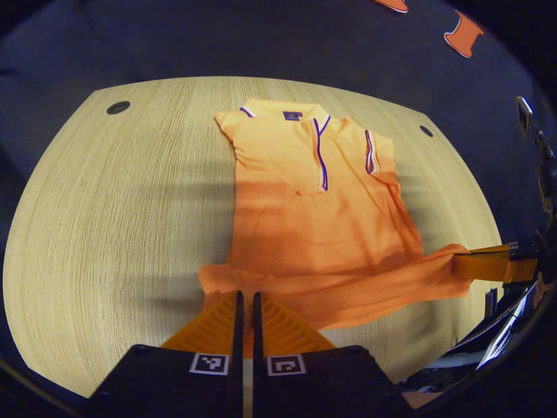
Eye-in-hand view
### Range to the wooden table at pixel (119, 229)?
0.218 meters

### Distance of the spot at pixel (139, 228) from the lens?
0.227 meters

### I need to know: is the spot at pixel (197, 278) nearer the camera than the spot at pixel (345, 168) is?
yes

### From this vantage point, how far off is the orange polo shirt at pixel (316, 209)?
0.294 meters

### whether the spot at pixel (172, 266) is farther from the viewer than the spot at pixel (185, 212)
no

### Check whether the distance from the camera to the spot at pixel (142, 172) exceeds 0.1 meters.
yes

